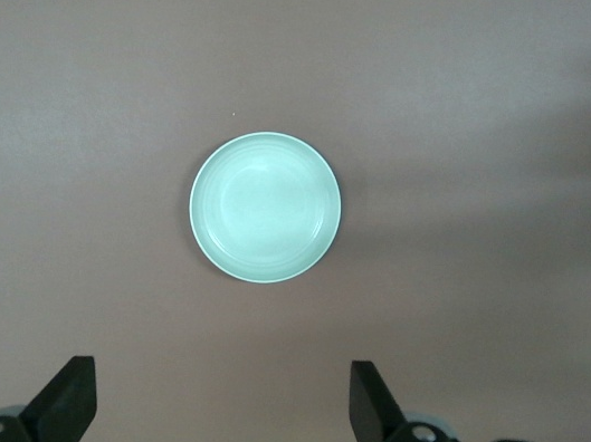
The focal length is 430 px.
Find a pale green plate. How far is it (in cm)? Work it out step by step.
Position in the image: (265, 200)
Edges: (211, 260), (318, 154)
Apparent span = √((318 − 211)² + (260 − 154)²) = 151 px
Actual span ≈ 18.2 cm
Depth = focal length × actual span ÷ apparent span = 430 × 18.2 ÷ 151 = 51.8 cm
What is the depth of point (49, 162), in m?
0.525
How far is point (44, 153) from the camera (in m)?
0.524
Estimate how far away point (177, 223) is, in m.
0.540
